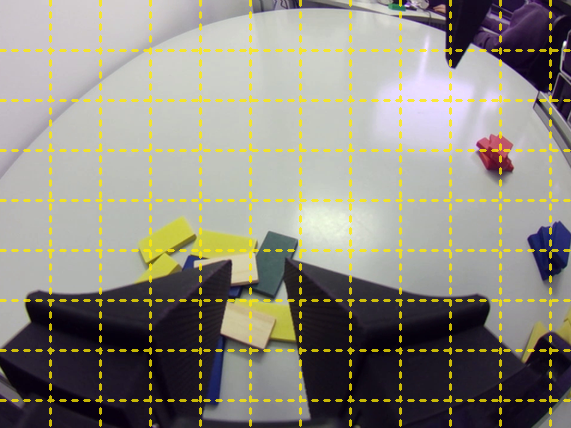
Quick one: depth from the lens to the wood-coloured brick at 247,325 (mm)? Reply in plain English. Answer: Estimated at 142 millimeters.
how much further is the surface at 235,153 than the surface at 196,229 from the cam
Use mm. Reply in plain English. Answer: Close to 50 millimeters.
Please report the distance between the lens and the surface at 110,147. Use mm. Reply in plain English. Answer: That's 266 millimeters.
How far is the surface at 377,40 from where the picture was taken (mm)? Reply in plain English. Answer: Estimated at 452 millimeters.
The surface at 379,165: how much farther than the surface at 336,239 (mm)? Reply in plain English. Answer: Estimated 41 millimeters.
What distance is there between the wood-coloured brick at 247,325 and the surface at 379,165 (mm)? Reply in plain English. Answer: Close to 166 millimeters.
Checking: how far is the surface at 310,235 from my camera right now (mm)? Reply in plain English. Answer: Estimated at 184 millimeters.
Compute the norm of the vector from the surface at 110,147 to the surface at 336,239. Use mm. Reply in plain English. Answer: Looks like 274 millimeters.
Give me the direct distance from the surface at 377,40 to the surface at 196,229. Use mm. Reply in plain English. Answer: Around 522 millimeters.
